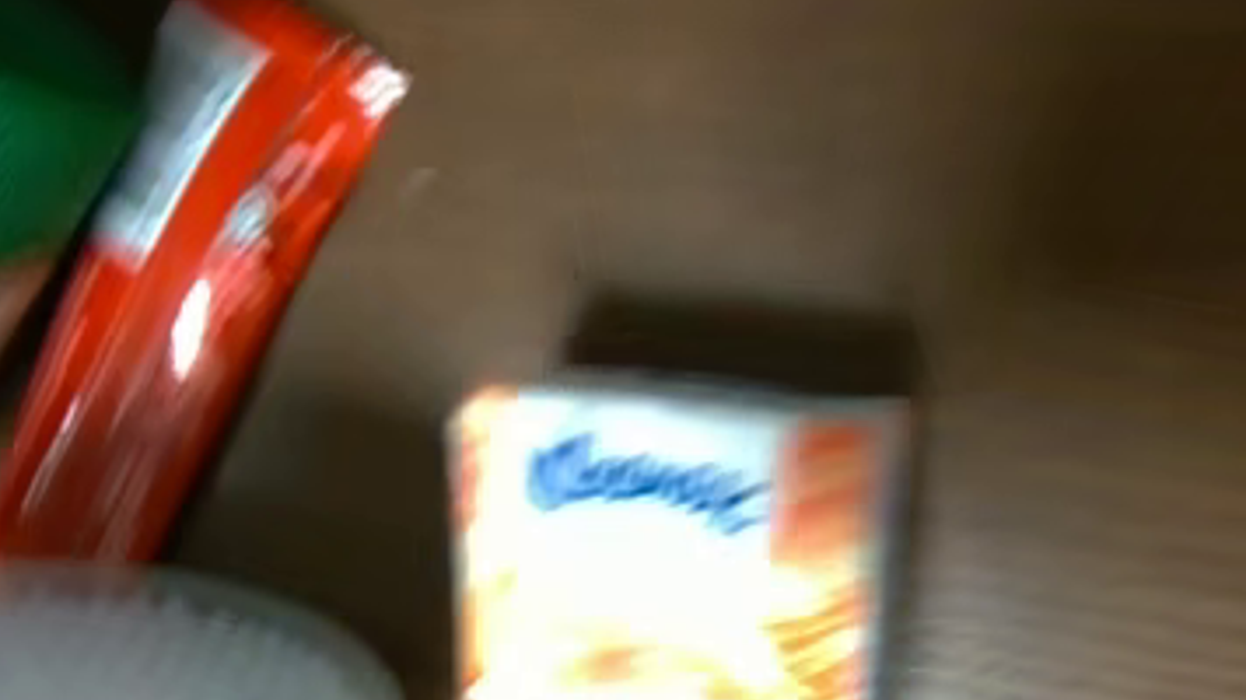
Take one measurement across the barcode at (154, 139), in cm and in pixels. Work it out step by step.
Physical span ~ 3.4 cm
Edges: (98, 236), (223, 25)
Apparent span = sqrt((223 - 98)**2 + (236 - 25)**2) = 245 px
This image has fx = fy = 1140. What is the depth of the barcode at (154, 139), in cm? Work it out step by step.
Distance from the camera = focal length * physical span / apparent span = 1140 * 3.4 / 245 = 15.8 cm
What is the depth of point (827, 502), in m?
0.131
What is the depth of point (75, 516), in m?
0.171
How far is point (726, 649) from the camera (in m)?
0.135
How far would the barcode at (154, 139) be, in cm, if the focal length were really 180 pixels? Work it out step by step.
Distance from the camera = focal length * physical span / apparent span = 180 * 3.4 / 245 = 2.5 cm
